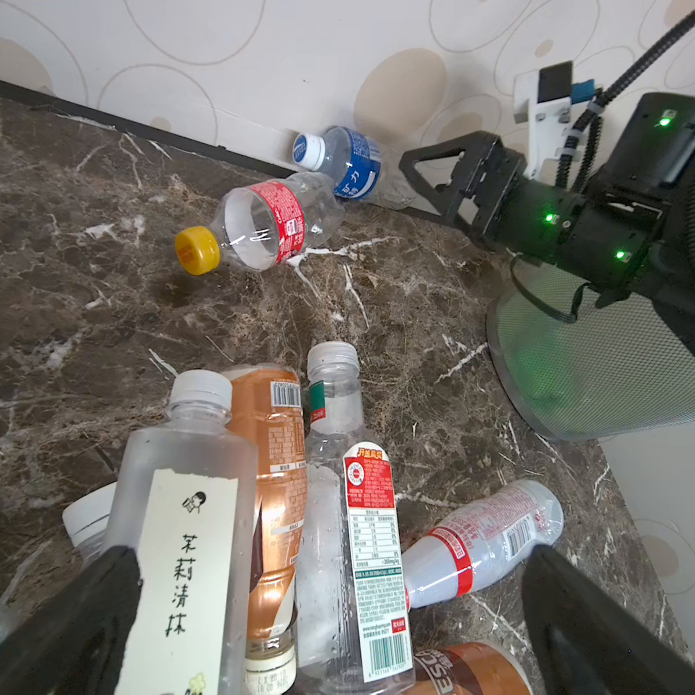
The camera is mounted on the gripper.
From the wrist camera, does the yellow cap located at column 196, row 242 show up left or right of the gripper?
left

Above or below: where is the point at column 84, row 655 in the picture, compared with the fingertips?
below

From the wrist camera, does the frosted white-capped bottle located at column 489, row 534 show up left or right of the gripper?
right

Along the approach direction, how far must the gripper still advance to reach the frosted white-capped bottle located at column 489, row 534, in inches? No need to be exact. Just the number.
6

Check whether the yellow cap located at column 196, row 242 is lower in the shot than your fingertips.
no

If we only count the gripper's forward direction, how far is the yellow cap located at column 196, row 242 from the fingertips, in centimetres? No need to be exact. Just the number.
21

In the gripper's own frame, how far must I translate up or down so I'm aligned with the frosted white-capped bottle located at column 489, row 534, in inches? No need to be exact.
down 7

